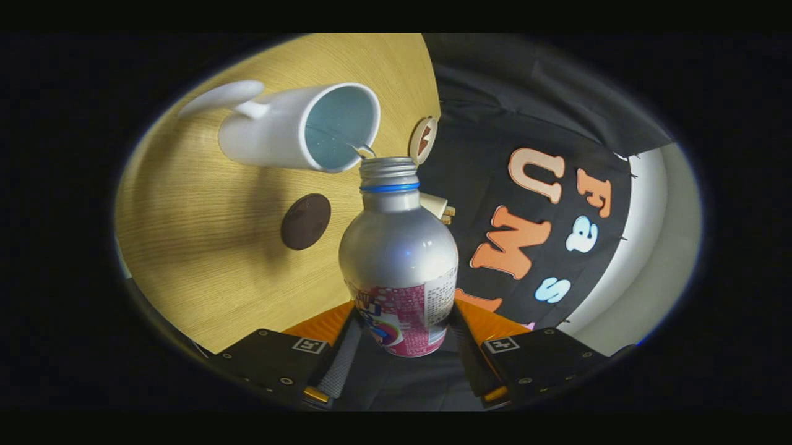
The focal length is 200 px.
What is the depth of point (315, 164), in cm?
10.6
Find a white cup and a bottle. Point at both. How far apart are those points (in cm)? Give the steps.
White cup: at (287, 128), depth: about 8.2 cm
Bottle: at (397, 251), depth: about 9.4 cm
Gap across the image: about 9.6 cm
Depth gap = 9.4 - 8.2 = 1.2 cm
Straight-line distance = sqrt(gap across the image^2 + depth gap^2) = sqrt(9.6^2 + 1.2^2) = 9.7 cm
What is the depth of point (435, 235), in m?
0.103
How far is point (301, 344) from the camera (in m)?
0.066
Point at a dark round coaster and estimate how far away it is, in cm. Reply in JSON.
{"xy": [306, 218], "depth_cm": 28.6}
